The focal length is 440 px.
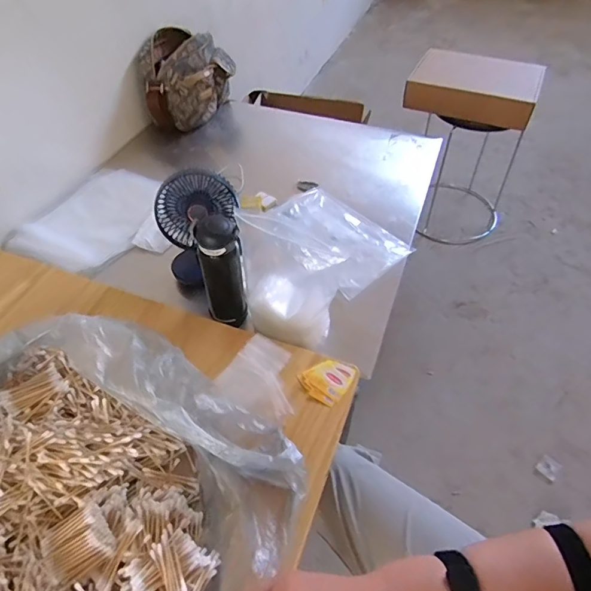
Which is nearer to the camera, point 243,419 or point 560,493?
point 243,419

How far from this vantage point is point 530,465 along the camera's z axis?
3.671 feet

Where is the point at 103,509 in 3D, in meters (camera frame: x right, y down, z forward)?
(-0.228, 0.254, 0.523)

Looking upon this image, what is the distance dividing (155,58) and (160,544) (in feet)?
3.91

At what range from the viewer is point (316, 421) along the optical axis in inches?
24.61

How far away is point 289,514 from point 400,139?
104.0cm

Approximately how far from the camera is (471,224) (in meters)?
1.77

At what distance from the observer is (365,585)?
1.194 feet

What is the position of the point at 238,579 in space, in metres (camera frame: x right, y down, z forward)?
(-0.062, 0.309, 0.479)

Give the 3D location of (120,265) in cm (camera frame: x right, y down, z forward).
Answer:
(-35.1, -5.9, 88.3)

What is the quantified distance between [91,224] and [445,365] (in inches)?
40.09

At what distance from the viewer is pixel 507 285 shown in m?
1.52

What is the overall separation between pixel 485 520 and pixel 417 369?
403mm

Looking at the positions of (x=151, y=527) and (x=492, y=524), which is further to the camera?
(x=492, y=524)

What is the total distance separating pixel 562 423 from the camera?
119.7cm

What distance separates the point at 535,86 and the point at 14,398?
1.67 m

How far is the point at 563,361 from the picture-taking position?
131.4cm

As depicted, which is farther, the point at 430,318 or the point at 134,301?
the point at 430,318

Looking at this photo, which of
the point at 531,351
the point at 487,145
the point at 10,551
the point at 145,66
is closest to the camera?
the point at 10,551

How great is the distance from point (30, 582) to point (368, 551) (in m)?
0.39

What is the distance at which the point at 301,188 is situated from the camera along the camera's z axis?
3.573 feet

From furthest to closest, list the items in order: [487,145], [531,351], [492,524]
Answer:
1. [487,145]
2. [531,351]
3. [492,524]

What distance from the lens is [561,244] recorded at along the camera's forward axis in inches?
65.07
